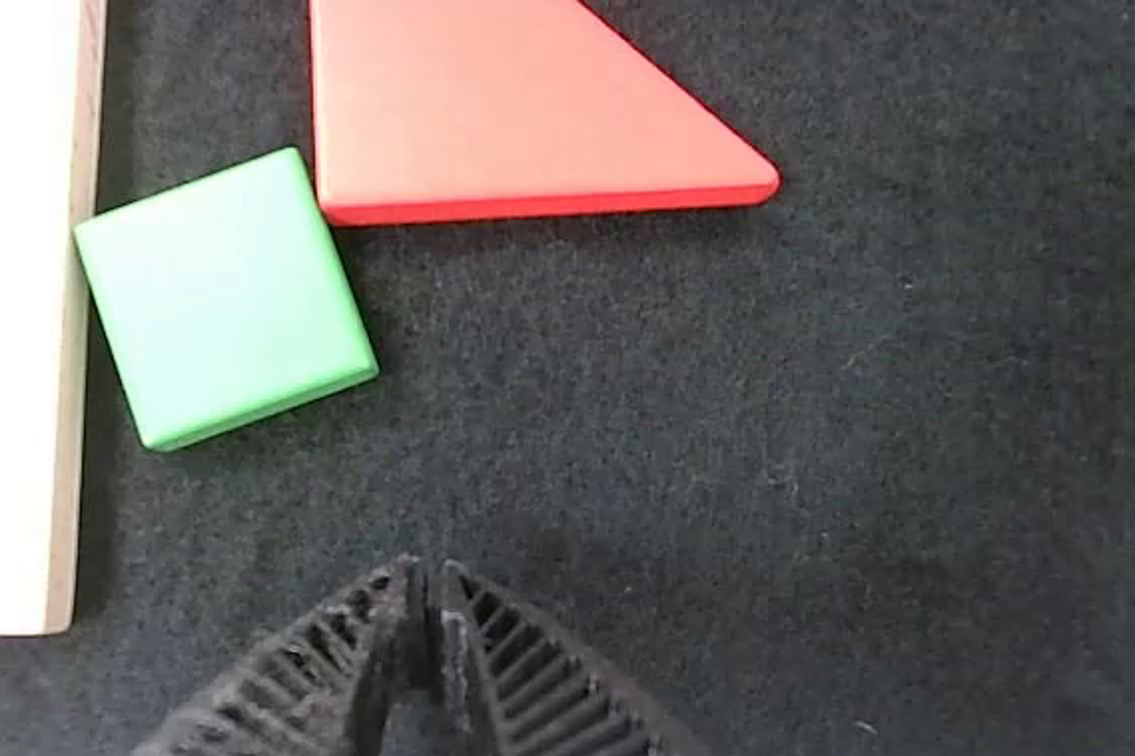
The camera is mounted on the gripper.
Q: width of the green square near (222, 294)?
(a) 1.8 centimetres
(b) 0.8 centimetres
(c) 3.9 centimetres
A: (c) 3.9 centimetres
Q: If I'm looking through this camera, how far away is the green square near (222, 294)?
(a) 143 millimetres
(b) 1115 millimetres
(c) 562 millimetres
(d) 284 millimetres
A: (a) 143 millimetres
